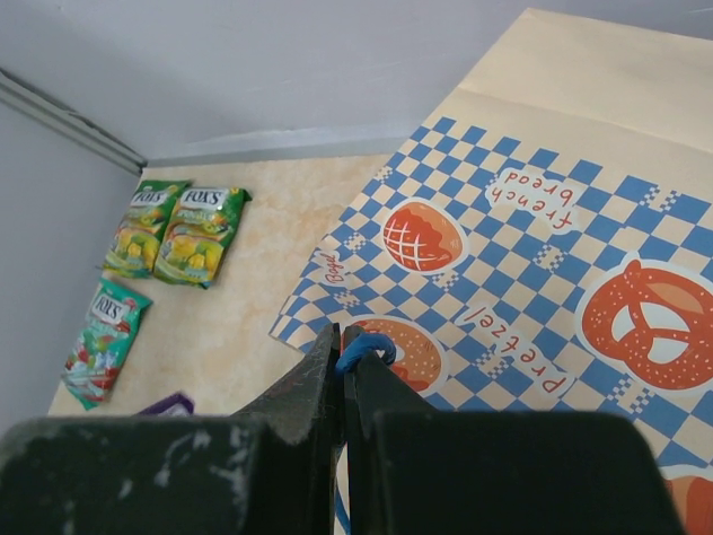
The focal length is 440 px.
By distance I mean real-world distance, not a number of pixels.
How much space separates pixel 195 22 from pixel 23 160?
439mm

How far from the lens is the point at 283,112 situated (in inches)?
22.40

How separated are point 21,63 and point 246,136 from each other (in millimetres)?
328

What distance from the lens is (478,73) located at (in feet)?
0.932

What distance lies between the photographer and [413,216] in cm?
23.2

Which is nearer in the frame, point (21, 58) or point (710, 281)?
point (710, 281)

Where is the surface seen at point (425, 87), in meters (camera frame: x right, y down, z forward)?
(0.071, -0.185, 0.455)

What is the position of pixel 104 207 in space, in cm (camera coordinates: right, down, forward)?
(-45.7, -10.9, 79.5)

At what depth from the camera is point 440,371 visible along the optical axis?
172mm

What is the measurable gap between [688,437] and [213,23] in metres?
0.499

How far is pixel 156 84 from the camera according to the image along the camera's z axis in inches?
23.04

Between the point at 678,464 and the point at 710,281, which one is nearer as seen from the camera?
the point at 678,464

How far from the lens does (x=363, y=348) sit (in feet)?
0.377

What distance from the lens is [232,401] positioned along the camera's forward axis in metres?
0.503

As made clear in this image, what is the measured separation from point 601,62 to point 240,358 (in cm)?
44.6

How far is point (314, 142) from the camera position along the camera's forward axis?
0.584 metres

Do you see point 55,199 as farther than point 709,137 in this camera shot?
Yes
